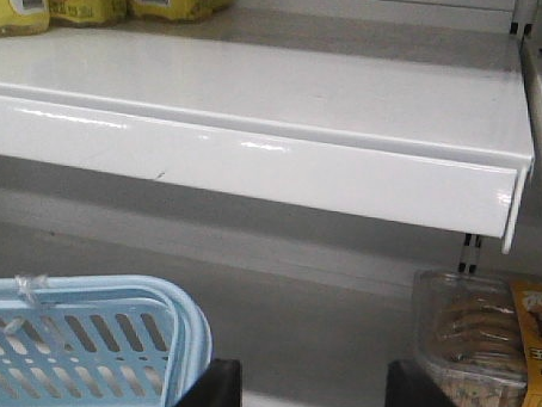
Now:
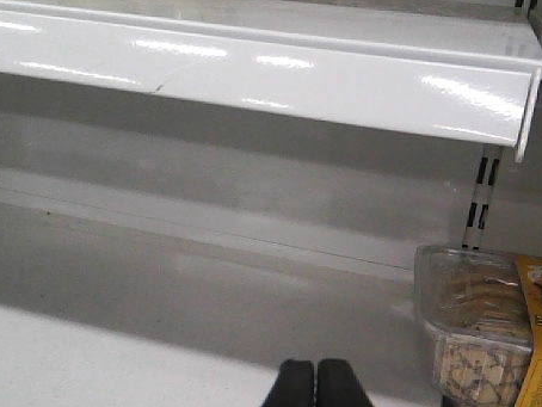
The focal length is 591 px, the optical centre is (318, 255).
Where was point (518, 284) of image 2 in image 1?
[514, 312]
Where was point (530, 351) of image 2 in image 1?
[524, 386]
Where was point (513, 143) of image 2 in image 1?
[500, 235]
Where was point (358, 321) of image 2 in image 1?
[358, 342]
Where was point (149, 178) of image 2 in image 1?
[150, 199]
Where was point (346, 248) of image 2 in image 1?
[346, 266]
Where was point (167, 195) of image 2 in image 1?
[168, 215]
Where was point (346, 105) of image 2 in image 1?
[340, 195]
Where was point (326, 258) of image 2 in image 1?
[326, 276]
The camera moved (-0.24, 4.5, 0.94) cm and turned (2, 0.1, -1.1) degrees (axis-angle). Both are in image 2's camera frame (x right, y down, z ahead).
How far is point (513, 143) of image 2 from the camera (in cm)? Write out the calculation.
Match in image 1: (500, 235)
Lens distortion: small
Without the rotation = (500, 235) rotated by (-2, -0.1, 1.1) degrees = (499, 259)
Shift in y = 259 - 143 = 116 px
Pixels from centre = 259 - 255 = 4 px
Depth = (focal length * move down - pixels from centre * move ahead) / shift = (591 * 4.5 - 4 * 0.94) / 116 = (2659.5 - 3.76) / 116 = 2655.74 / 116 = 22.9 cm
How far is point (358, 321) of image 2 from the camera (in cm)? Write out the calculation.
Match in image 1: (358, 342)
Lens distortion: small
Without the rotation = (358, 342) rotated by (-2, -0.1, 1.1) degrees = (355, 364)
Shift in y = 364 - 321 = 43 px
Pixels from centre = 364 - 255 = 109 px
Depth = (focal length * move down - pixels from centre * move ahead) / shift = (591 * 4.5 - 109 * 0.94) / 43 = (2659.5 - 102.46) / 43 = 2557.04 / 43 = 59.5 cm
